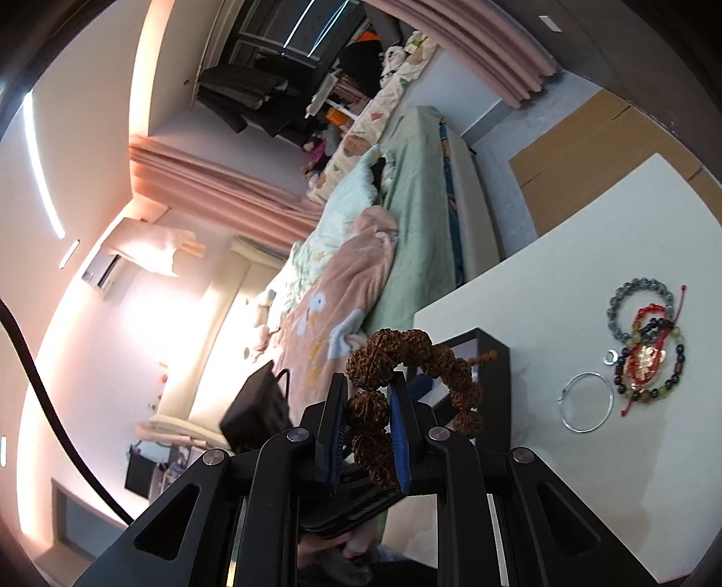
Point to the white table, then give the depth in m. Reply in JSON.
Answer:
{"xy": [564, 280], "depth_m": 0.226}

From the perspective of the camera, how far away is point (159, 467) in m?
1.499

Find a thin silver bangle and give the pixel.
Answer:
(587,402)

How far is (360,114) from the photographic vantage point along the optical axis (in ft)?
4.773

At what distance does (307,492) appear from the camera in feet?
0.198

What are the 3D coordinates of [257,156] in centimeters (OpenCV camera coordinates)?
(-92.7, -133.0, 201.3)

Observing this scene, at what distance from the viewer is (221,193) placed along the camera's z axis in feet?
6.135

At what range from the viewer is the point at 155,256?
6.185ft

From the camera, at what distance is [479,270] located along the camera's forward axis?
25.78 inches

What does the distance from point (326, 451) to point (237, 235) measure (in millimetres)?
2755

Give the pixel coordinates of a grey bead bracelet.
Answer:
[613, 311]

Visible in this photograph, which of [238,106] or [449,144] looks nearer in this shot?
[449,144]

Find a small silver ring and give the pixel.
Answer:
(610, 358)

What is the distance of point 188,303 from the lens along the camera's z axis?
2.172 metres

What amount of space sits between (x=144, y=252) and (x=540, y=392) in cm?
269.8

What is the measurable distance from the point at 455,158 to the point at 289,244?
171.3 cm

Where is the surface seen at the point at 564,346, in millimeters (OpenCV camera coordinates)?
(181, 32, 205)

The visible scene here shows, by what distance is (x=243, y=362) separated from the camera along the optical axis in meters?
1.839

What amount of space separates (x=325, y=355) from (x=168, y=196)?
2.473 m

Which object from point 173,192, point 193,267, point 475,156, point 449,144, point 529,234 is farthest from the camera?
point 193,267

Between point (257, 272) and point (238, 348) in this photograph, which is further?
point (257, 272)
